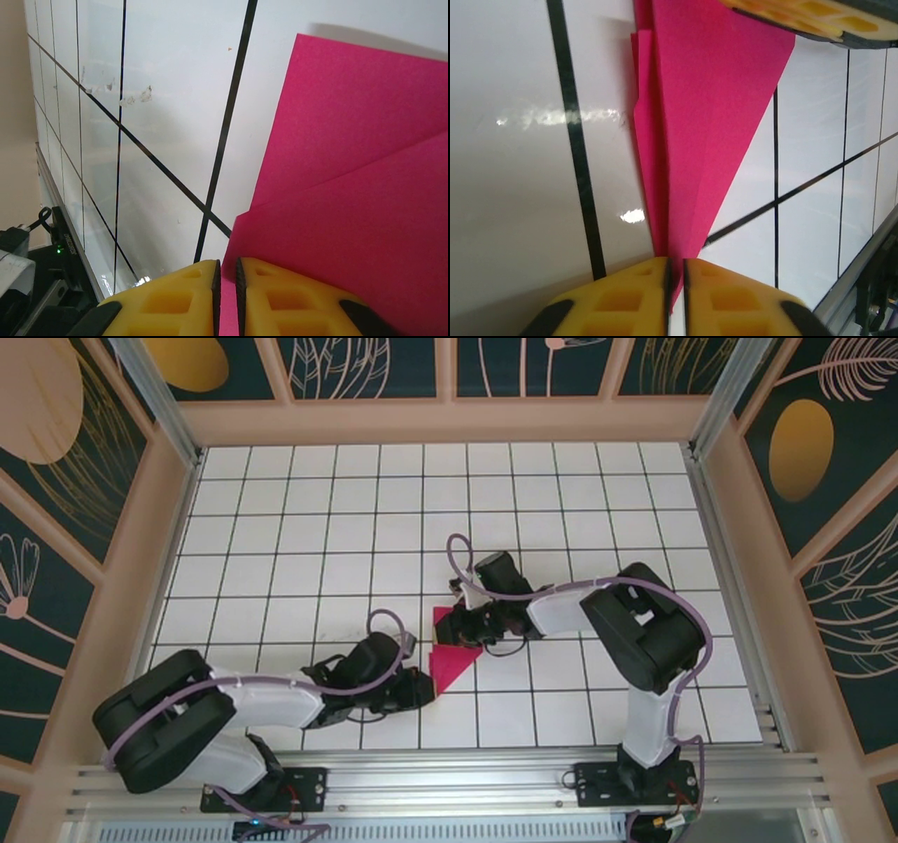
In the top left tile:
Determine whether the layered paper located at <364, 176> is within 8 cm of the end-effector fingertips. yes
